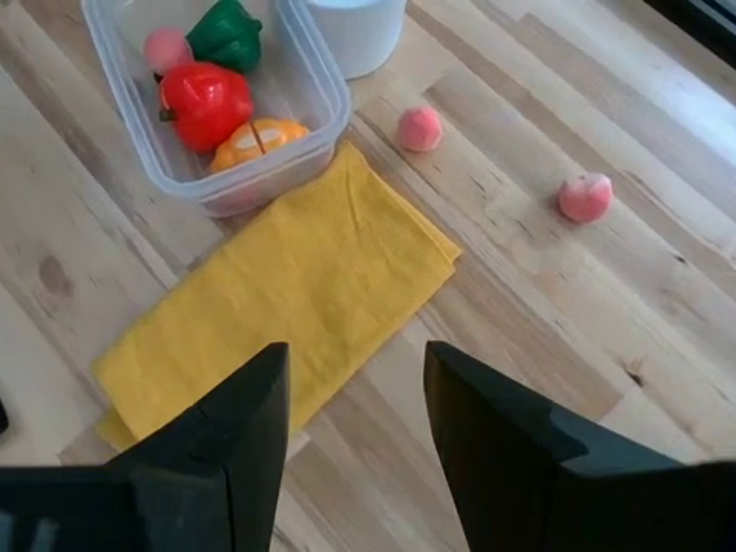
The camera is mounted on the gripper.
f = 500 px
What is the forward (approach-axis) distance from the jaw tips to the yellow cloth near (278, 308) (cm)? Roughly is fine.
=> The yellow cloth near (278, 308) is 20 centimeters ahead.
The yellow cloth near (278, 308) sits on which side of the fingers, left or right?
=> The answer is left.
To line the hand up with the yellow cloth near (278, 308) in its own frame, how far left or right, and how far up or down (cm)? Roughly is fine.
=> Go 4 centimeters to the left and 8 centimeters down.
